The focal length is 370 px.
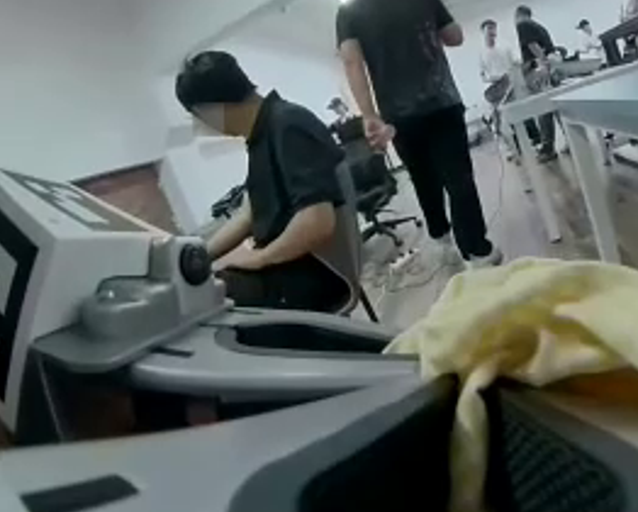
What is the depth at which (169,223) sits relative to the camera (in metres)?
3.312

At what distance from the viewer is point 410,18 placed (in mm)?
1493

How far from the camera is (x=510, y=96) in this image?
5.596 feet

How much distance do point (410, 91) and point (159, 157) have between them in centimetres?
237.6

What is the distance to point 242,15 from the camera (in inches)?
107.24

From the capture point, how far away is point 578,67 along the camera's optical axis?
63.78 inches

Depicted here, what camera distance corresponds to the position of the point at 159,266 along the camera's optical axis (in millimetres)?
156

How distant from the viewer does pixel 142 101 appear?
308.1cm

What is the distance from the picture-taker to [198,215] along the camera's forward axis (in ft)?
11.455

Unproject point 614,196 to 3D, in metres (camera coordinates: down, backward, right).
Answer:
(-0.304, -1.619, 1.670)

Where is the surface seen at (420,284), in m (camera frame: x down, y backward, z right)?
(0.171, -2.075, 0.562)

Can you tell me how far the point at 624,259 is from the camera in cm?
113.2

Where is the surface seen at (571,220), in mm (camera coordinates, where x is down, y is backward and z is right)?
(-166, -1728, 1396)
